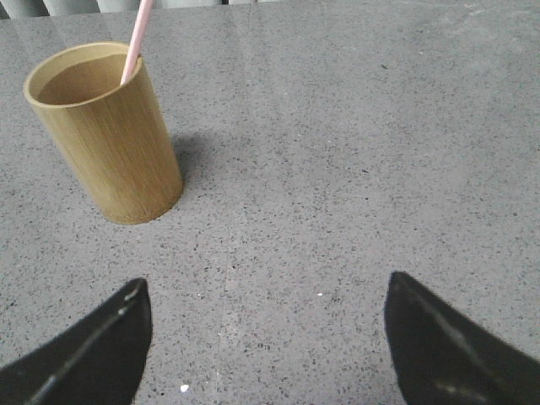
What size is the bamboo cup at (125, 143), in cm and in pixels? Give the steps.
Physical span ≈ 14.5 cm
Edge pixels: (66, 50), (167, 209)
Span in the image = √((167 − 66)² + (209 − 50)²) = 188 px
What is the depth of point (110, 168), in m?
0.305
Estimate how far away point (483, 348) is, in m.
0.076
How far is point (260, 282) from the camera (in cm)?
31.5
